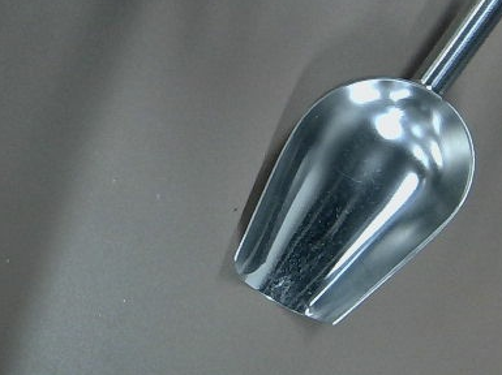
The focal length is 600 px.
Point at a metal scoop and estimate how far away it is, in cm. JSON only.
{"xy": [370, 177], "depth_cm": 33.1}
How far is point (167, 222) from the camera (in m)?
0.350
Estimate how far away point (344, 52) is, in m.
0.350
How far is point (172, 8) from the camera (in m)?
0.343
